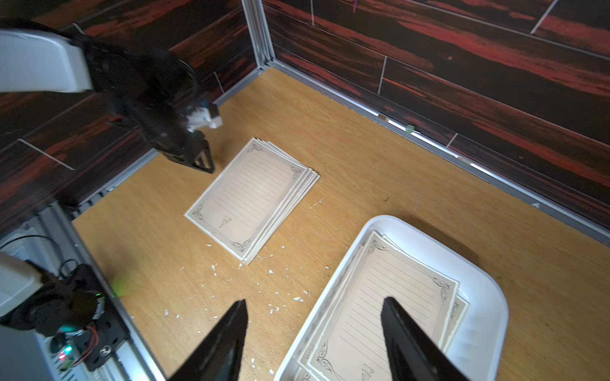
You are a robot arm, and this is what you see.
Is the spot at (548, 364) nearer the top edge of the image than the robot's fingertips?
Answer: No
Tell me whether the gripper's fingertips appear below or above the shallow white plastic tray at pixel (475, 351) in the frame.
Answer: Above
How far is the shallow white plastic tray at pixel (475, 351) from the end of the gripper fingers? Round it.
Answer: Approx. 40cm
